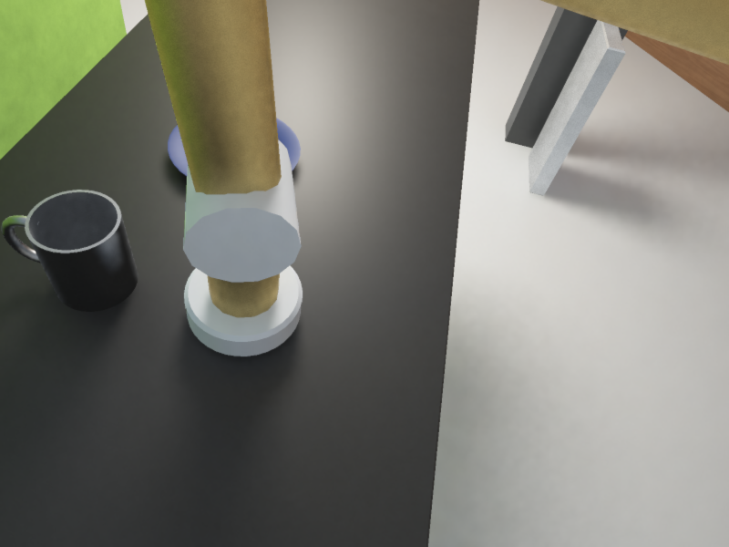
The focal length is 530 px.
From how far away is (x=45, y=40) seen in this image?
105.9cm

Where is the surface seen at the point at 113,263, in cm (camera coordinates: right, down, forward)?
(-23.1, -1.0, 48.4)

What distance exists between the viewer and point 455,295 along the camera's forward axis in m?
1.470

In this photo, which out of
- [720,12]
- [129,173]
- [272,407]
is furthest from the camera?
[129,173]

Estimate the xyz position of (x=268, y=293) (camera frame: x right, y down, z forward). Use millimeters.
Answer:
(-89, 18, 484)

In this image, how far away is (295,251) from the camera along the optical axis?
0.412 meters

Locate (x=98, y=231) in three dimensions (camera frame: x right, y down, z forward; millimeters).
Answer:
(-269, -43, 532)

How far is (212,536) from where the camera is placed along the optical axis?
0.411 metres

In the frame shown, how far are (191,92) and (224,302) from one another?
0.219m

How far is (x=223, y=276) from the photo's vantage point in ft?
1.383

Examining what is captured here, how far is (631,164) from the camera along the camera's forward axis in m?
2.011

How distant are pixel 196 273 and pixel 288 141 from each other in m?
0.262

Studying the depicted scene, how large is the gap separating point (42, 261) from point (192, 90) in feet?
0.851

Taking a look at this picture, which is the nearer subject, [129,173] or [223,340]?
[223,340]

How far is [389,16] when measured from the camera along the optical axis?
99.8 cm

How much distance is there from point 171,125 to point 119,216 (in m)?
0.271

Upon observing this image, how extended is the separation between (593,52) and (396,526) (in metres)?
1.496

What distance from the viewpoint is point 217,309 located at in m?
0.498

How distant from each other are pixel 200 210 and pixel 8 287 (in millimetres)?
281

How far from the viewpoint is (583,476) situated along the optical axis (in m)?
1.201

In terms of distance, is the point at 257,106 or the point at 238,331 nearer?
the point at 257,106

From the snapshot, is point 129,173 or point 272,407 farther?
point 129,173

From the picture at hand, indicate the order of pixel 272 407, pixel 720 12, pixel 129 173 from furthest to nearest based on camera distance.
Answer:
pixel 129 173 → pixel 272 407 → pixel 720 12
